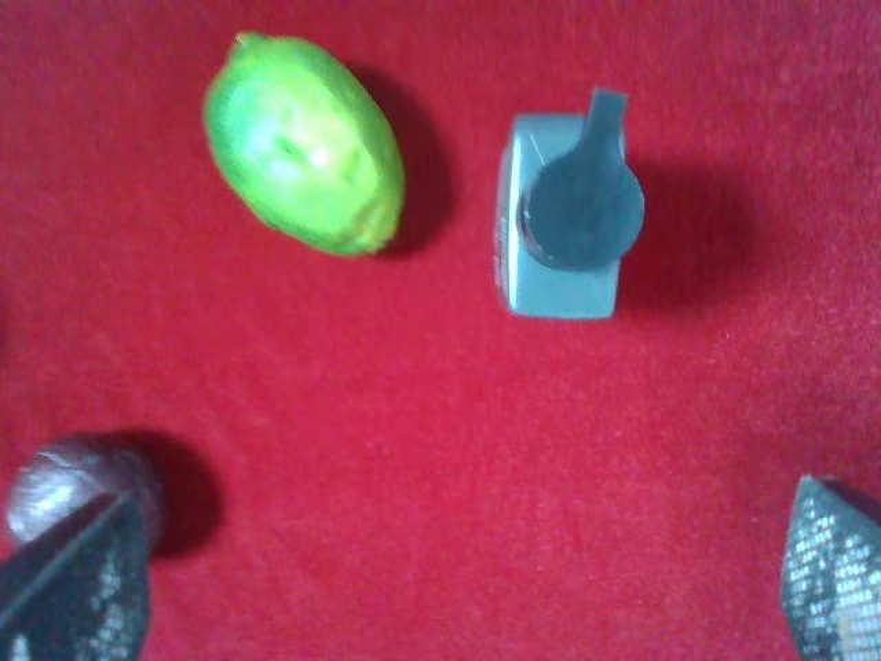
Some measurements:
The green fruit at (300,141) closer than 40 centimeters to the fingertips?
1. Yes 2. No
1.

